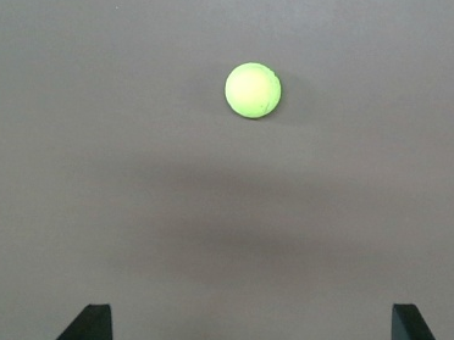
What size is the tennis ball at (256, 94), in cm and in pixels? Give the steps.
Real size ≈ 6.7 cm
Edge pixels: (233, 70), (272, 110)
Apparent size = sqrt((272 - 233)^2 + (110 - 70)^2) = 56 px
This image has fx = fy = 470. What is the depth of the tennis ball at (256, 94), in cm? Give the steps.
Depth = focal length * real size / apparent size = 470 * 6.7 / 56 = 56.2 cm
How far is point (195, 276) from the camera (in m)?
0.633
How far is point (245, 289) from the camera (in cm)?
63.5
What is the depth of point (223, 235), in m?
0.624
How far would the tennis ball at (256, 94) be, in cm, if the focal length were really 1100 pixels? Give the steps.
Depth = focal length * real size / apparent size = 1100 * 6.7 / 56 = 131.6 cm
